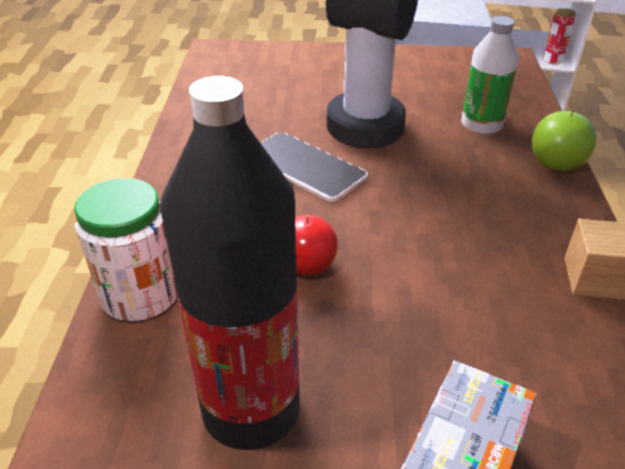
Verify: the phone at (313, 167) has smaller depth from the camera than the jar at (125, 248). Answer in JSON.
Answer:
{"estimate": false}
The bottle at (491, 79) nearer to the lens than the surface at (538, 300)? Answer in JSON.
Answer:
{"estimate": false}
How far is the surface at (405, 435) from me, looking through this camera, in mm? Answer in JSON.
Answer:
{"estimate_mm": 550}
Depth-wise, which is further back, the surface at (201, 164) or the surface at (434, 374)? Answer in JSON.
Answer:
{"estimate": "surface at (434, 374)"}
For this image, determine the depth of the surface at (172, 201). (in mm) Answer in JSON.
Answer:
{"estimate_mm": 402}
